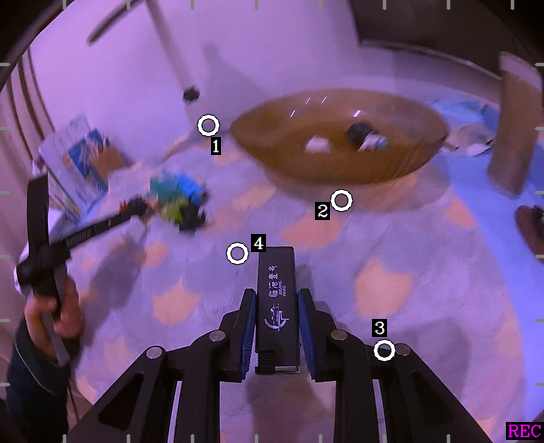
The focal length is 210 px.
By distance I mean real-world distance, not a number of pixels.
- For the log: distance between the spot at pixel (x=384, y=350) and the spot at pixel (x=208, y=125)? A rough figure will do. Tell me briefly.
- Estimated: 45 centimeters.
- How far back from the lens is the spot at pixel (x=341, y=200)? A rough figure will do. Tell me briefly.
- Approximately 20 centimeters.
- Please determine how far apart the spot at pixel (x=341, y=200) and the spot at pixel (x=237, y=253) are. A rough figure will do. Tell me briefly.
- It's about 12 centimeters.
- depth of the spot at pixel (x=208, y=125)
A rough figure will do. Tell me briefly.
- About 37 centimeters.
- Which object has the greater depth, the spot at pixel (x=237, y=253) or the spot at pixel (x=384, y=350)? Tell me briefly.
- I think the spot at pixel (x=237, y=253).
